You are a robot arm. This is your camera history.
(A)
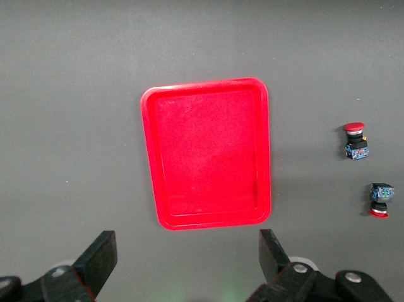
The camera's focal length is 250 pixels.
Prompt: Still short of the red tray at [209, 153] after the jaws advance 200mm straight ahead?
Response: Yes.

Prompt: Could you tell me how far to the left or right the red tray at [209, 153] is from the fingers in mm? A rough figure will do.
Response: Close to 22mm right.

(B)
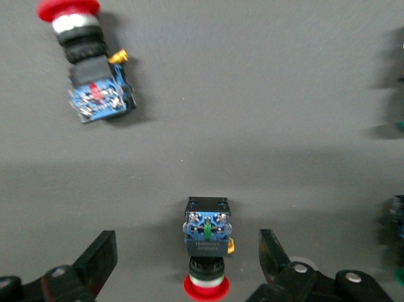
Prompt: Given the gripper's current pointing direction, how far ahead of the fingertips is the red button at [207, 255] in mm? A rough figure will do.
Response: 22mm along the approach axis.

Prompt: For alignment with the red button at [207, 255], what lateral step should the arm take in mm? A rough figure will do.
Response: My estimate is 13mm right.

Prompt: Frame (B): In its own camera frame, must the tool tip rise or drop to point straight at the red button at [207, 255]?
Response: Down, in the camera frame.

